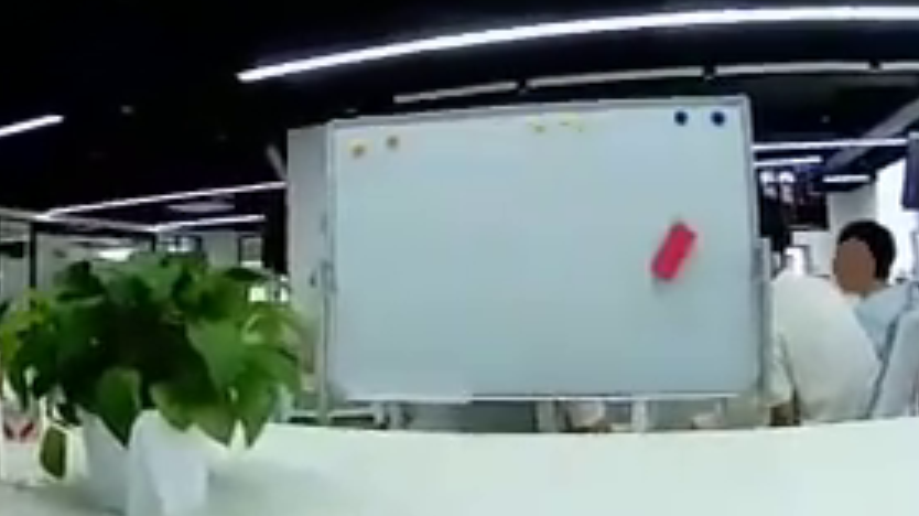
- how wide the whiteboard at (494, 233) is (metres)? Just the number.
= 0.58
